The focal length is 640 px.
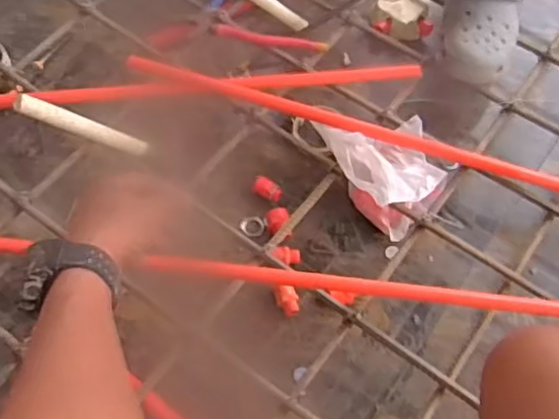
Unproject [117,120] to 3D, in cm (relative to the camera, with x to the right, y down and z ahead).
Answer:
(-26.7, -14.7, 106.7)

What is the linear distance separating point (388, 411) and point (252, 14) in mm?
713

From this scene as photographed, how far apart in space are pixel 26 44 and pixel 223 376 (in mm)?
686

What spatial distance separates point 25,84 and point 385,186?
0.592 m

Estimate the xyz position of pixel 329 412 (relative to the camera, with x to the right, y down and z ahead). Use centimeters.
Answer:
(6.7, 26.9, 84.9)

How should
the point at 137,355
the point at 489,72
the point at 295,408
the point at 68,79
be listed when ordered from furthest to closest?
the point at 68,79 → the point at 489,72 → the point at 137,355 → the point at 295,408

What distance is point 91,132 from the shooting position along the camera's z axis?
946 mm

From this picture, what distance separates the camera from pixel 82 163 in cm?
99.1

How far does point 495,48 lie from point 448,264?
14.12 inches

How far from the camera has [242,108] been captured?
41.22 inches

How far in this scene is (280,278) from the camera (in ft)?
2.791

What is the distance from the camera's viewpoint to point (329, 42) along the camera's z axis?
3.587 feet

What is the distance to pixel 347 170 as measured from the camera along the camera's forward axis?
36.58 inches

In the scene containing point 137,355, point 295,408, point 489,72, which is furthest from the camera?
point 489,72

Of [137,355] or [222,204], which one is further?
[222,204]

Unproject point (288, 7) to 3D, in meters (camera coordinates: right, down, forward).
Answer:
(0.015, -0.352, 1.116)

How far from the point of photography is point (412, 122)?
0.970 metres

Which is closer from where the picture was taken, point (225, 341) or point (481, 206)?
point (225, 341)

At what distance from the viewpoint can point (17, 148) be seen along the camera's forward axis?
101.9cm

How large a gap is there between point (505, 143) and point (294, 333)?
495mm

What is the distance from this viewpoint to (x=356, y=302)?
87.9cm

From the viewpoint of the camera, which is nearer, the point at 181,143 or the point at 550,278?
the point at 550,278

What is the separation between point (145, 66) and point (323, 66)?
1.025ft
